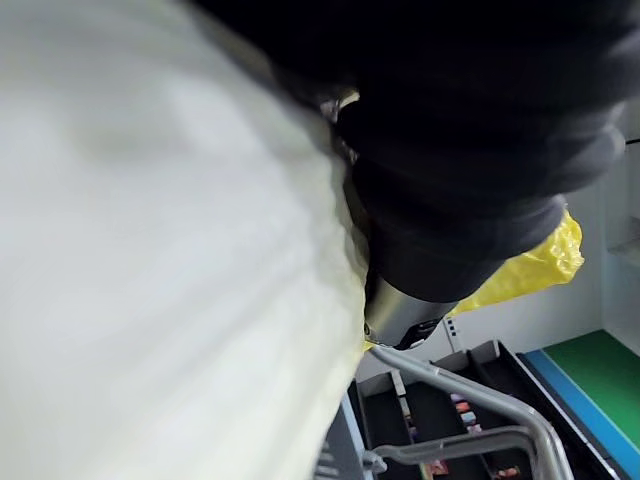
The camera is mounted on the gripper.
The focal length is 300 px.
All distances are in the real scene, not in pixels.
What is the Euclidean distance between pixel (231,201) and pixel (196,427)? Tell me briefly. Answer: Straight-line distance, pixel (231,201) to pixel (196,427): 41 millimeters.
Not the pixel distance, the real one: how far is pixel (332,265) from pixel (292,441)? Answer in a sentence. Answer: Going straight from pixel (332,265) to pixel (292,441) covers 45 millimeters.
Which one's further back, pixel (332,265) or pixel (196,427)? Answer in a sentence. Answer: Between pixel (332,265) and pixel (196,427), the one lying at greater depth is pixel (332,265).
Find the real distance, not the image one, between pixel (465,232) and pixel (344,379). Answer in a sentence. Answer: Taking depth into account, pixel (465,232) and pixel (344,379) are 56 millimeters apart.
